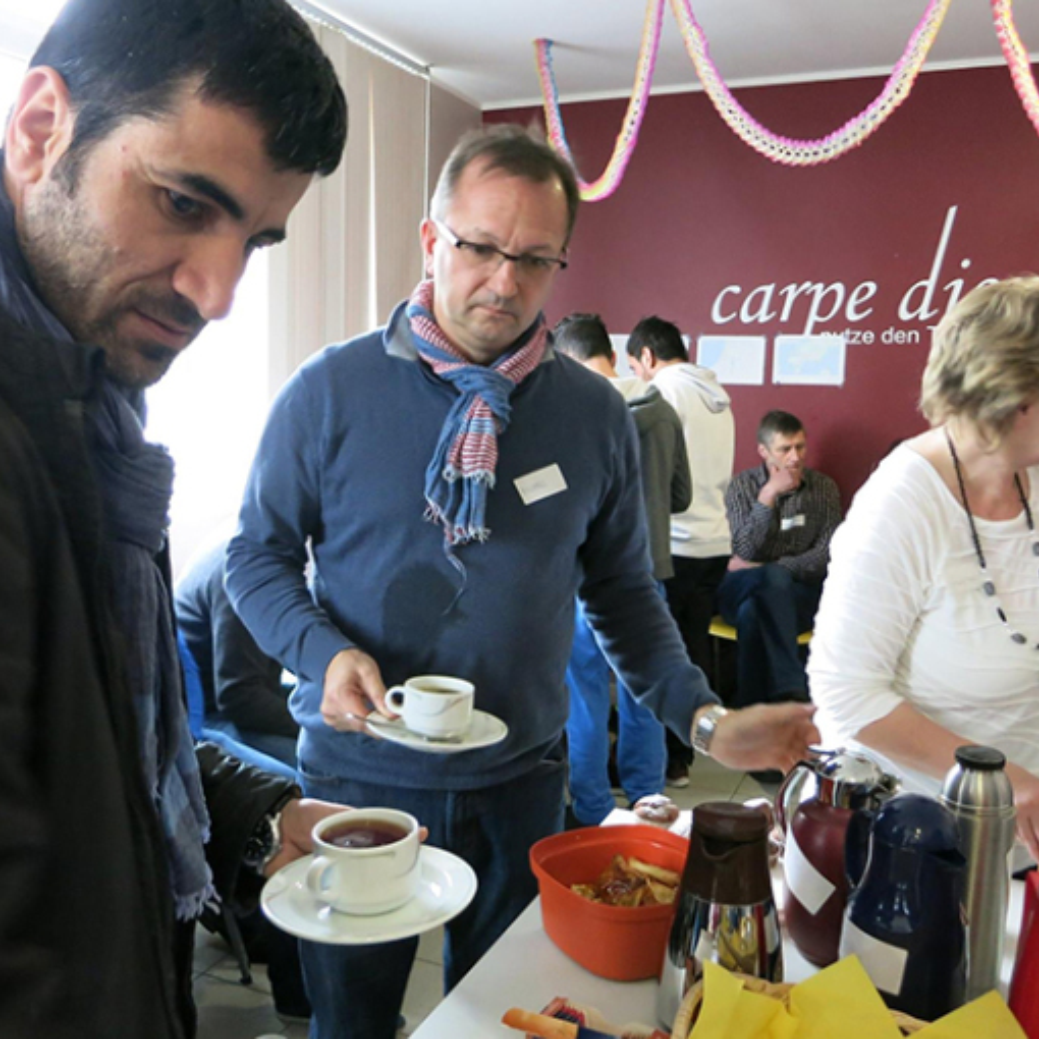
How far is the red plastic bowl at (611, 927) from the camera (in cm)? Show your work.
Opposite edges: (529, 861), (685, 861)
Physical size ~ 17.2 cm
Apparent size = 685 - 529 = 156 px
Focal length ~ 1030 px
Depth = focal length * physical size / apparent size = 1030 * 17.2 / 156 = 113.6 cm
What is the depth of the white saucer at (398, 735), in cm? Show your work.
Opposite edges: (365, 732), (507, 726)
Physical size ~ 18.9 cm
Apparent size = sqrt((507 - 365)**2 + (732 - 726)**2) = 142 px
Depth = focal length * physical size / apparent size = 1030 * 18.9 / 142 = 137.1 cm
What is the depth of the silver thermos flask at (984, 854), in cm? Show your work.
Opposite edges: (970, 745), (999, 988)
Physical size ~ 25.2 cm
Apparent size = sqrt((999 - 970)**2 + (988 - 745)**2) = 245 px
Depth = focal length * physical size / apparent size = 1030 * 25.2 / 245 = 105.9 cm
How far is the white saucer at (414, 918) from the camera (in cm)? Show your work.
Opposite edges: (260, 908), (476, 886)
Physical size ~ 21.6 cm
Apparent size = sqrt((476 - 260)**2 + (908 - 886)**2) = 217 px
Depth = focal length * physical size / apparent size = 1030 * 21.6 / 217 = 102.5 cm
